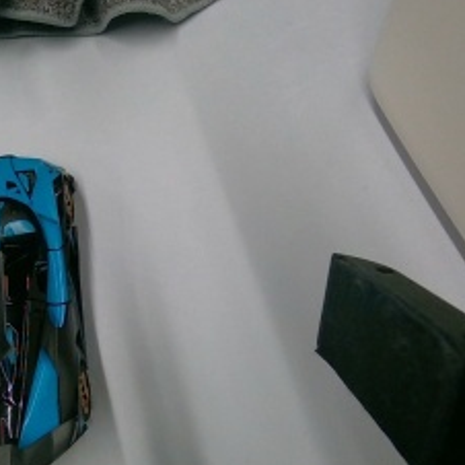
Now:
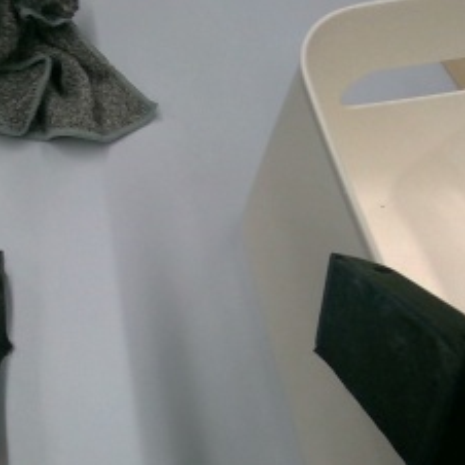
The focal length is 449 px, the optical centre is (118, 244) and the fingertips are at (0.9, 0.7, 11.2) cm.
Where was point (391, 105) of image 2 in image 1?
out of view
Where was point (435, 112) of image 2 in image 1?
out of view
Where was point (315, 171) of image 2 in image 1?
out of view
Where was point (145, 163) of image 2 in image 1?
[225, 40]
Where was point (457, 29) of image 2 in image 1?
out of view
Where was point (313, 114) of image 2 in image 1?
out of view
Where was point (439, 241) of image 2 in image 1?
out of view
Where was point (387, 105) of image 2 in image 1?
out of view
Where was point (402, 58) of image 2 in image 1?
out of view
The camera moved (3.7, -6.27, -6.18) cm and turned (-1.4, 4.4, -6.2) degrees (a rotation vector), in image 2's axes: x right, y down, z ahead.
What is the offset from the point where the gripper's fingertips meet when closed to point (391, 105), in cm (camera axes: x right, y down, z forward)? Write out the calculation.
Match in image 1: out of view, so can't triangulate
Estimated depth ≈ 24.1 cm
Right of the camera ≈ 14.8 cm
Down from the camera ≈ -7.5 cm
Offset = (right, down, depth) - fingertips = (14.8, -7.5, 24.1) - (0.9, 0.7, 11.2) = (13.9, -8.2, 12.9) cm
Between the fingers? no
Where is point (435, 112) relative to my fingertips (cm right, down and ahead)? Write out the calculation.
Match in image 1: out of view, so can't triangulate
Estimated depth ≈ 25.0 cm
Right of the camera ≈ 17.8 cm
Down from the camera ≈ -7.5 cm
Offset = (right, down, depth) - fingertips = (17.8, -7.5, 25.0) - (0.9, 0.7, 11.2) = (16.9, -8.2, 13.8) cm
Between the fingers? no
